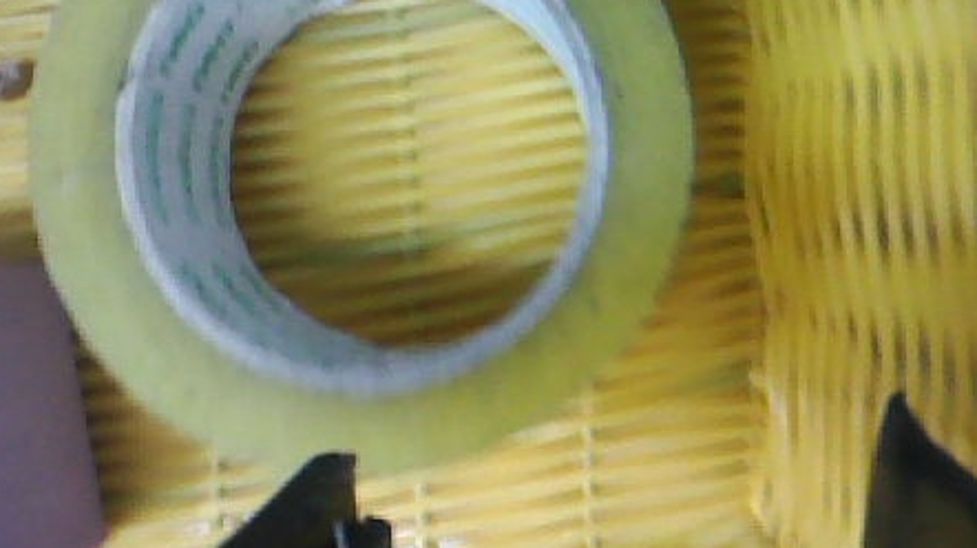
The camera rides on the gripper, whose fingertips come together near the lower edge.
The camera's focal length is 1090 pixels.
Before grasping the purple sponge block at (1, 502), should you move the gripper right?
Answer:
No.
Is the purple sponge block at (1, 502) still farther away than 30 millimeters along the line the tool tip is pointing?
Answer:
Yes.
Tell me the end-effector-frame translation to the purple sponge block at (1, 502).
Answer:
108 millimeters left / 41 millimeters down / 64 millimeters forward.
